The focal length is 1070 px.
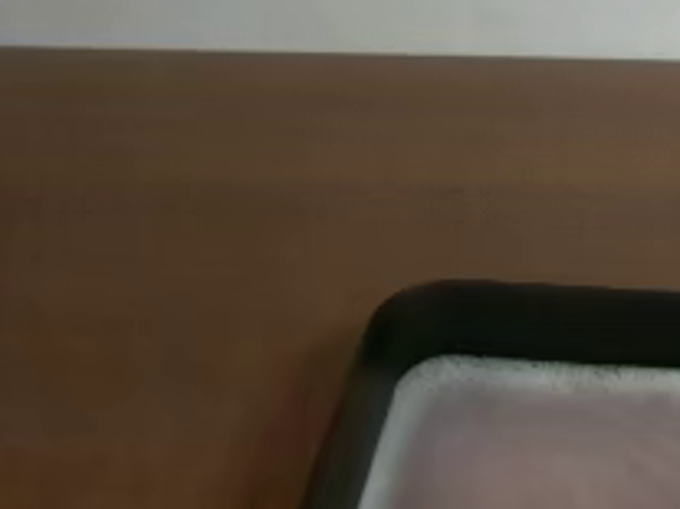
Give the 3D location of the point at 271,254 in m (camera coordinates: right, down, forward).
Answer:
(-0.025, -0.001, 0.457)

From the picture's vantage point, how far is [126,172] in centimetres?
52.9

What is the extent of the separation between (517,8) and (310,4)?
0.117m

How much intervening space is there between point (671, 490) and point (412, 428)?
0.084m

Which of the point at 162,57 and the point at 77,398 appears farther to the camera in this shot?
the point at 162,57

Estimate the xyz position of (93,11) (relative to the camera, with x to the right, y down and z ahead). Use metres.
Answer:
(-0.134, -0.139, 0.652)

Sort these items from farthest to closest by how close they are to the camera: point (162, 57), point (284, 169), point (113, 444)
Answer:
point (162, 57), point (284, 169), point (113, 444)

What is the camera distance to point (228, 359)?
15.87 inches

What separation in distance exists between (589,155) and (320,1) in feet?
0.652

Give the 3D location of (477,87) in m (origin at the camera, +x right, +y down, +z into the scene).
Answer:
(0.075, -0.091, 0.578)

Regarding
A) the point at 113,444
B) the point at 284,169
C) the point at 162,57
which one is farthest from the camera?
the point at 162,57

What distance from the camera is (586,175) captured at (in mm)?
488

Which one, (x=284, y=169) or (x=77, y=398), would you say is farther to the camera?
(x=284, y=169)

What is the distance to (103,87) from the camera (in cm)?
61.5

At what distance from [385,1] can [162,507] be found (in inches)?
13.87

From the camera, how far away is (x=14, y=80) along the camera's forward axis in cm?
62.7

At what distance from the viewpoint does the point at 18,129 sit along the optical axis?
22.65 inches

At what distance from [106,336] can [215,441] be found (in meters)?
0.077

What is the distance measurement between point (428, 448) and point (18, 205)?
25.0cm

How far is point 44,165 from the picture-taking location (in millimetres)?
542

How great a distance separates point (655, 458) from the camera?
321mm

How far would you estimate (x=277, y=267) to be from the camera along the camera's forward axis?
1.474 ft
